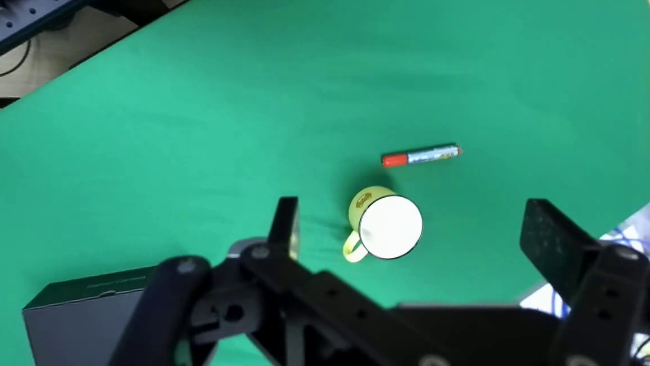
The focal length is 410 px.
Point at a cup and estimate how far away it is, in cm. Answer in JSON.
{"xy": [384, 215], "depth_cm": 57.8}
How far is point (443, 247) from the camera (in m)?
0.707
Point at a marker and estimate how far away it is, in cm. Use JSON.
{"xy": [444, 151], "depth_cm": 66.0}
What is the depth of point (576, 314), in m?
0.084
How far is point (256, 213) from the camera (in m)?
0.630
